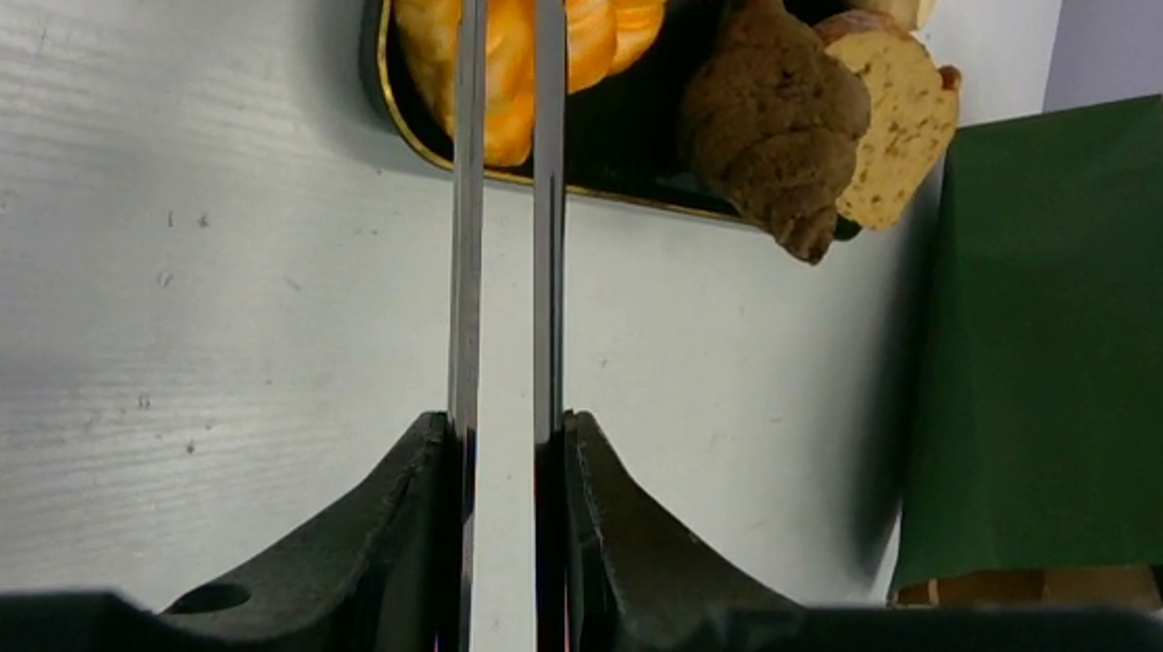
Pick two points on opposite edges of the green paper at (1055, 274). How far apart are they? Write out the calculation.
True size ≈ 25.2 cm
Opposite edges: (1055, 113), (1055, 565)
Size in pixels = 565 − 113 = 452 px
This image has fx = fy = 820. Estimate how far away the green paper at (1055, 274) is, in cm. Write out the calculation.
Depth = focal length × true size / size in pixels = 820 × 25.2 / 452 = 45.7 cm
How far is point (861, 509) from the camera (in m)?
0.55
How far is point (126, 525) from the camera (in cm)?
19.9
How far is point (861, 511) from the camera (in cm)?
55.3
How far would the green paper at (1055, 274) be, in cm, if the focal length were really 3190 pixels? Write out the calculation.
Depth = focal length × true size / size in pixels = 3190 × 25.2 / 452 = 177.8 cm
